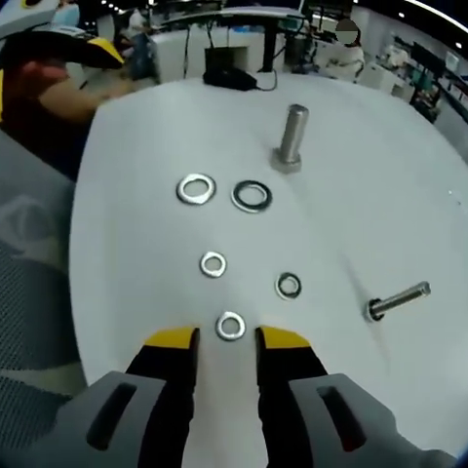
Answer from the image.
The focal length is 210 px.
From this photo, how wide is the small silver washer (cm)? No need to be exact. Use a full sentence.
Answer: The small silver washer measures 2 cm across.
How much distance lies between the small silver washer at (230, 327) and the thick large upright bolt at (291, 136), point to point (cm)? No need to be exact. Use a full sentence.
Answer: A string stretched from the small silver washer to the thick large upright bolt would measure 16 cm.
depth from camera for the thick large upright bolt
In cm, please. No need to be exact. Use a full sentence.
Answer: The estimated depth of the thick large upright bolt from the camera is 16 cm.
